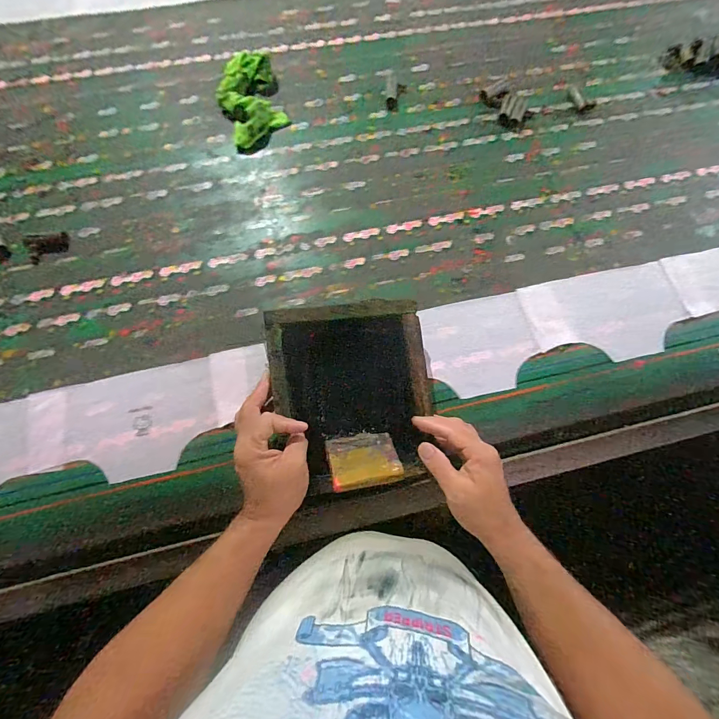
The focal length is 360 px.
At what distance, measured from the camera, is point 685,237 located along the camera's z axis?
64.1 cm

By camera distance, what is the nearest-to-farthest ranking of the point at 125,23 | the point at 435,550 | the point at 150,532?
the point at 435,550 → the point at 150,532 → the point at 125,23

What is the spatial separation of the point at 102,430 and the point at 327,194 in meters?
0.52

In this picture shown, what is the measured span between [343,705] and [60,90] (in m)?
1.05

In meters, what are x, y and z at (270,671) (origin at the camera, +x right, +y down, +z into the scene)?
(-0.062, 0.220, 0.254)

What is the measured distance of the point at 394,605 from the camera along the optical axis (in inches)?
12.28

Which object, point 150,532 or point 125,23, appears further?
point 125,23

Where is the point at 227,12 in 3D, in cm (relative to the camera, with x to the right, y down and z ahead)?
(-28.3, -74.4, 77.4)

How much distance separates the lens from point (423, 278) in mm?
597

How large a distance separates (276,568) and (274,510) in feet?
0.24

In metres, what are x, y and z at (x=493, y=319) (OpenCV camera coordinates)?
(0.215, -0.063, 0.577)

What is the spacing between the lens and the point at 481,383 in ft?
1.80

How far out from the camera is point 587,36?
2.573ft

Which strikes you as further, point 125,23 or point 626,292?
point 125,23

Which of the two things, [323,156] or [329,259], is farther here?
[323,156]

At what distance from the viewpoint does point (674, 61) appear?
2.537 feet

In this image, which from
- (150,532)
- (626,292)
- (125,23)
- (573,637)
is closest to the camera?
(573,637)

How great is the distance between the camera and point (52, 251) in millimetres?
603

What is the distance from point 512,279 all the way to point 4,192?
90.2cm

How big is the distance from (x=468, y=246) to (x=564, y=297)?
17.8cm

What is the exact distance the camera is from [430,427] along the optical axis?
1.431 feet

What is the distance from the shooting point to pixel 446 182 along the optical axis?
0.65 metres

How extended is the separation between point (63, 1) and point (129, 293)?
81.5 cm
